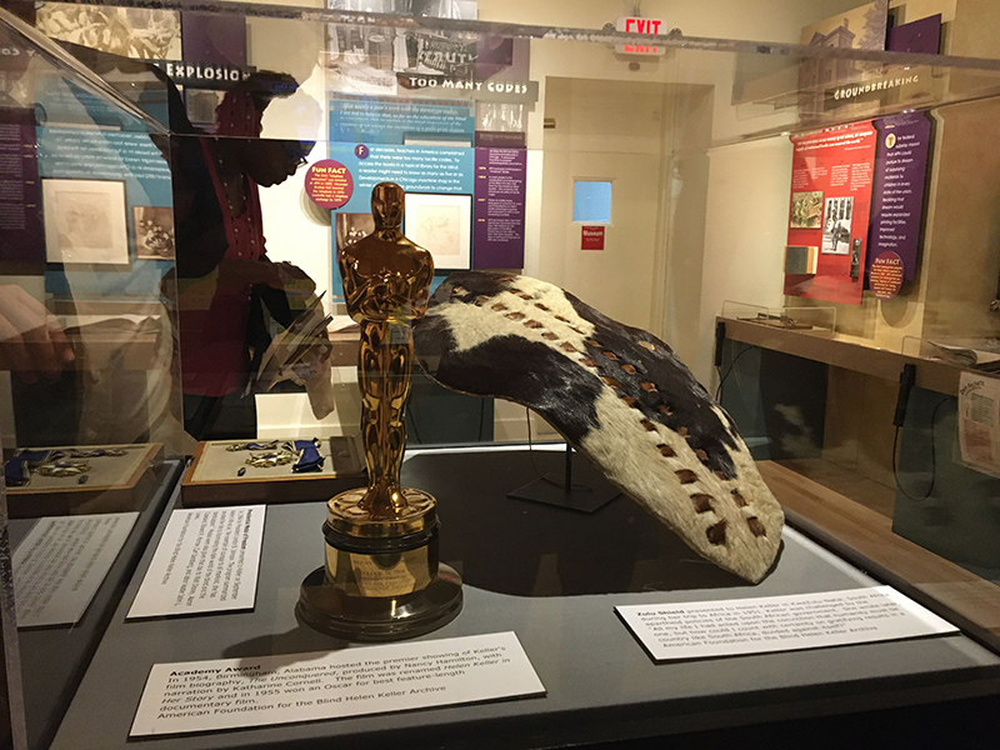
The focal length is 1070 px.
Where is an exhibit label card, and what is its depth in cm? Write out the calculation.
Location: (333, 685)
Edges: (141, 704), (531, 666)
Size in the image = sqrt((531 - 141)**2 + (704 - 666)**2) = 392 px
Actual size ~ 27.0 cm
Depth = focal length * actual size / size in the image = 1070 * 27.0 / 392 = 73.7 cm
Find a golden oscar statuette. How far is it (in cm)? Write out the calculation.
Location: (383, 513)
Edges: (379, 636), (390, 183)
Size in the image = sqrt((390 - 379)**2 + (636 - 183)**2) = 453 px
Actual size ~ 34.8 cm
Depth = focal length * actual size / size in the image = 1070 * 34.8 / 453 = 82.2 cm
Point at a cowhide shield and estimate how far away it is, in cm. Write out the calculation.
Location: (609, 406)
Edges: (441, 284), (779, 534)
Size in the image = sqrt((779 - 441)**2 + (534 - 284)**2) = 420 px
Actual size ~ 35.7 cm
Depth = focal length * actual size / size in the image = 1070 * 35.7 / 420 = 91.0 cm
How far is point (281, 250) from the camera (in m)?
0.958
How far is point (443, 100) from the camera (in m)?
0.884
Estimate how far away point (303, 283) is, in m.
0.965
